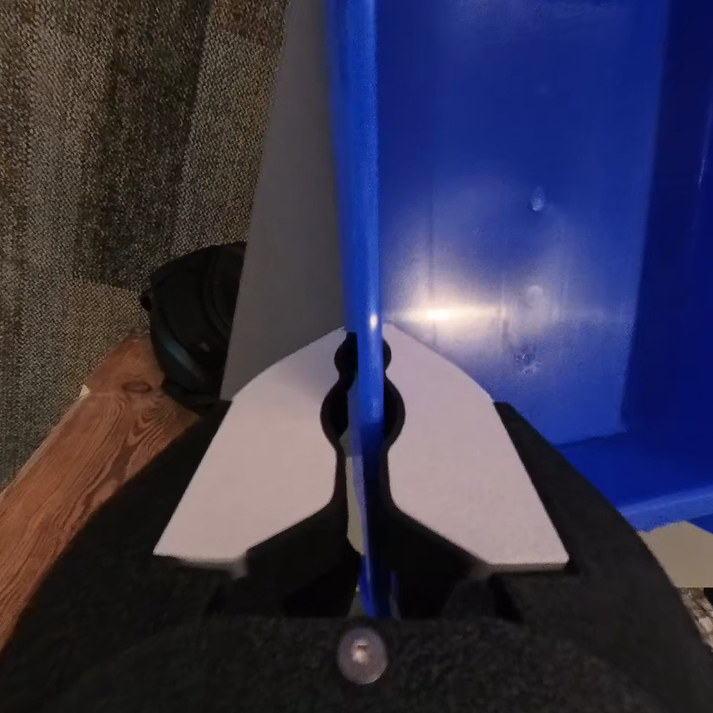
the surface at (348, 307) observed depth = 12.7 cm
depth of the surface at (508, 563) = 6.2 cm
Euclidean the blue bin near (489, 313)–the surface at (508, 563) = 15.7 cm
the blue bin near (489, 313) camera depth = 20.5 cm
